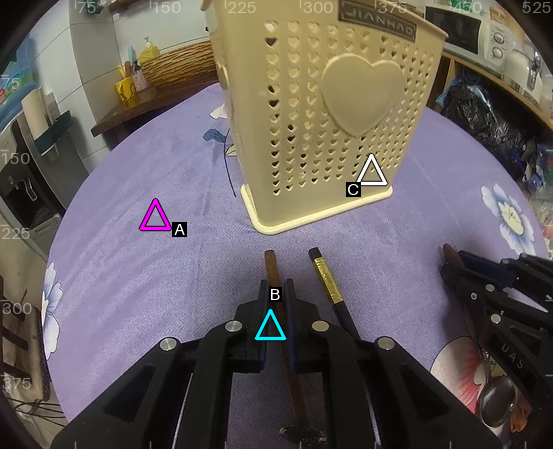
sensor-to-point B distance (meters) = 0.114
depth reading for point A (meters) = 0.169
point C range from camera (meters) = 0.141
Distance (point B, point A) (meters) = 0.138
